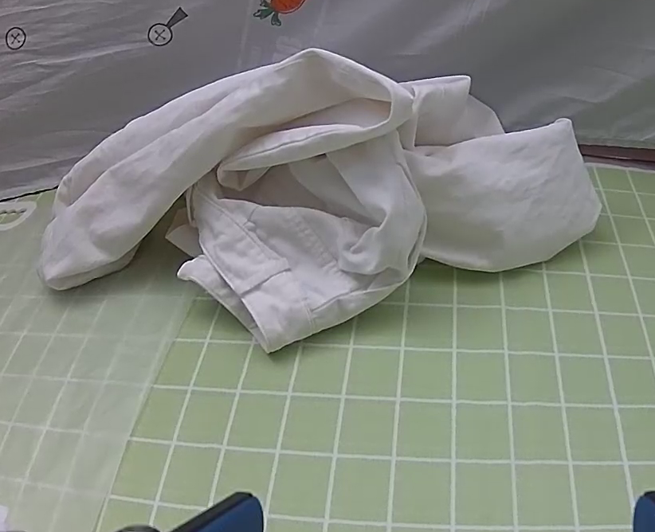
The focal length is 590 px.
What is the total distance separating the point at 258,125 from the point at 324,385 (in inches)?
8.08

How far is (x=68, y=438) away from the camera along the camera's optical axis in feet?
1.304

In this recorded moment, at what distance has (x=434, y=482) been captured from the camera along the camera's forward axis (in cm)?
33.4

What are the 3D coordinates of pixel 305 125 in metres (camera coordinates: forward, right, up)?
(0.449, -0.019, 0.108)

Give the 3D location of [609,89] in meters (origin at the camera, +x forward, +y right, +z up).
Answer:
(0.555, 0.283, 0.194)

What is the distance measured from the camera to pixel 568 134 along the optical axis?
0.490 m

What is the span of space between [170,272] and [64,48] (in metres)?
0.335

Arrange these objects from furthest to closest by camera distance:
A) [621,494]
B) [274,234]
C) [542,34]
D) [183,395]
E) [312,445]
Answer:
[542,34] > [274,234] > [183,395] > [312,445] > [621,494]

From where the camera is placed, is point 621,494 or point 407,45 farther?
point 407,45

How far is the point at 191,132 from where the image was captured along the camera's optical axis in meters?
0.465

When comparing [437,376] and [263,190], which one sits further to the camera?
[263,190]

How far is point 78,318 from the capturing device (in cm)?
49.6

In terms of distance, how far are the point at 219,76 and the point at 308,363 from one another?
37.8 cm

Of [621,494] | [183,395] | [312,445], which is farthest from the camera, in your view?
[183,395]

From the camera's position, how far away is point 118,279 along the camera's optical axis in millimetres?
530

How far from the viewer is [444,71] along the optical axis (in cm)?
59.7

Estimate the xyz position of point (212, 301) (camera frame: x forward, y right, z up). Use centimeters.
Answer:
(48.8, -9.6, -2.7)

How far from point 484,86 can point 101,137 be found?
17.80 inches

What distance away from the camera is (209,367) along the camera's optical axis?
432mm

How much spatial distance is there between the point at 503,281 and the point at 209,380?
0.793ft

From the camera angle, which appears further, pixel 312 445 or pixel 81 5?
pixel 81 5

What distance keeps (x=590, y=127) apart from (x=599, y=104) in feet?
0.090

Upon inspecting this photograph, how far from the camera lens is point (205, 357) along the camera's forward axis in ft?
1.443
